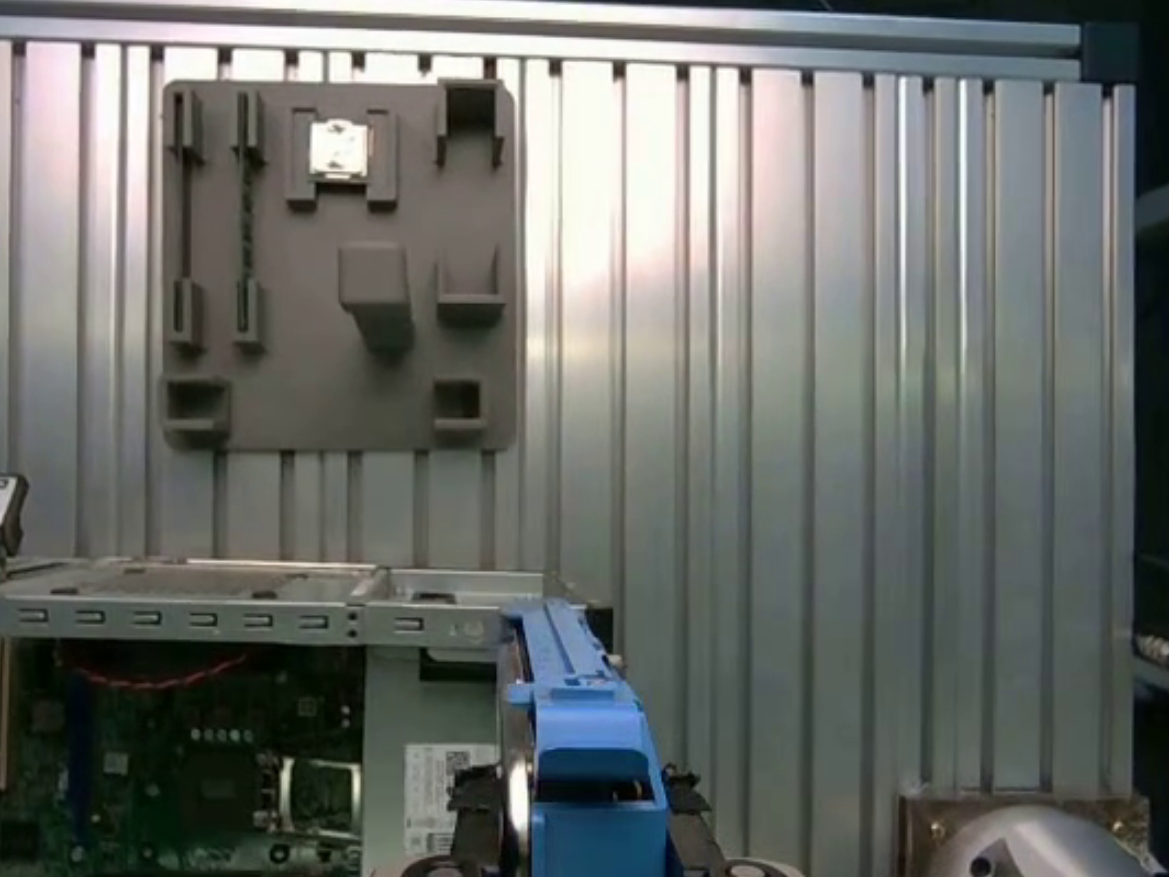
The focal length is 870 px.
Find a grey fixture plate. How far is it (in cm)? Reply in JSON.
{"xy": [343, 275], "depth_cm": 37.6}
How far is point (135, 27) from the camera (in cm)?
51.0
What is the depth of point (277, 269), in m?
0.508
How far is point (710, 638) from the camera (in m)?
0.532
